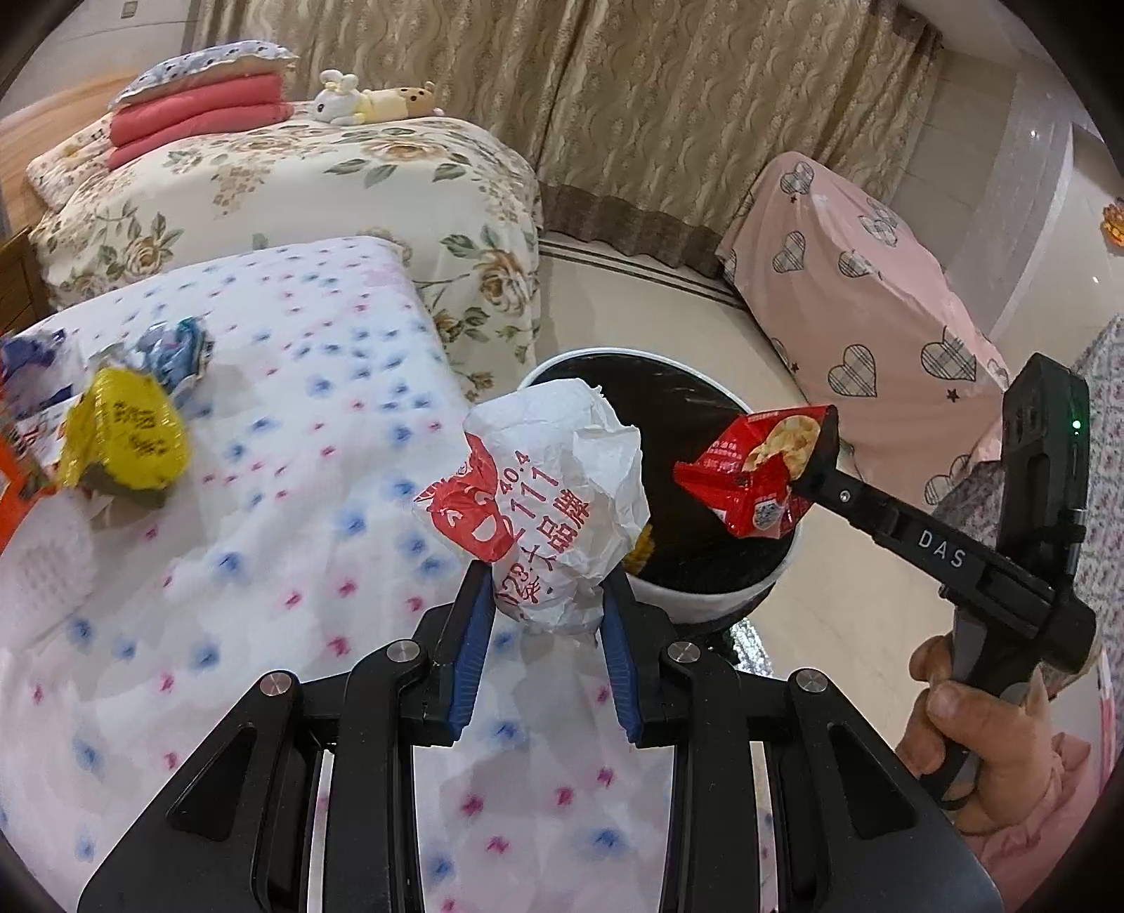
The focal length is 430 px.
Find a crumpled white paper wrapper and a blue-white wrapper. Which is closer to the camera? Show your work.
Crumpled white paper wrapper: at (556, 491), depth ≈ 11.1 cm
Blue-white wrapper: at (176, 347), depth ≈ 15.2 cm
Compare the depths: 11.1 < 15.2
Closer to the camera: crumpled white paper wrapper
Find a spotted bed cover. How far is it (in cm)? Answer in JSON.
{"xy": [296, 392], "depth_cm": 18.9}
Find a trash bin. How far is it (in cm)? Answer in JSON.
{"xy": [710, 598], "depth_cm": 18.8}
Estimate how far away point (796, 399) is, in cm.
134.9
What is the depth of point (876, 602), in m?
0.848
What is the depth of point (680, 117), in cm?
134.9
